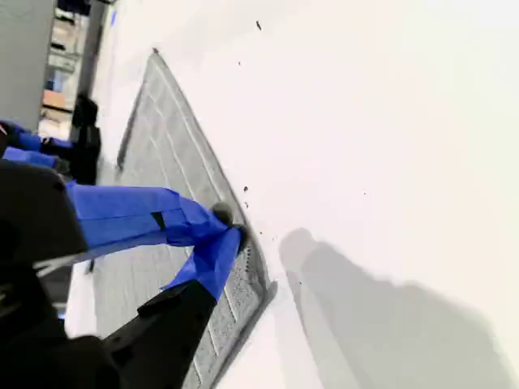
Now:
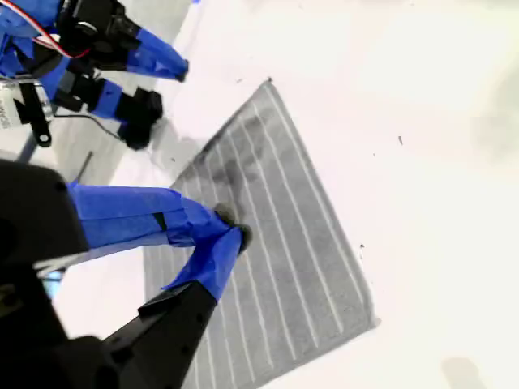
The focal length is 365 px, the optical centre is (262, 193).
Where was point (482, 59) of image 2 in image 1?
out of view
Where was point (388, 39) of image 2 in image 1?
out of view
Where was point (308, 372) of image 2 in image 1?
out of view
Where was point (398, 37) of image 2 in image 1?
out of view
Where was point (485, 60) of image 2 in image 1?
out of view
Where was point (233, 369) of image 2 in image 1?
out of view
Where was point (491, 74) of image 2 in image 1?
out of view
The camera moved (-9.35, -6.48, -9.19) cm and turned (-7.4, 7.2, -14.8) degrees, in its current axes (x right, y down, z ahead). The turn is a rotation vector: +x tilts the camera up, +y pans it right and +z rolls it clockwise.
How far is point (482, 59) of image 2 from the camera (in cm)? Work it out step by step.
Same point in image 1: out of view, so can't triangulate
Depth by eye: about 22.6 cm
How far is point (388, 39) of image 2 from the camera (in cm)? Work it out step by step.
Same point in image 1: out of view, so can't triangulate
Depth by eye: about 27.8 cm
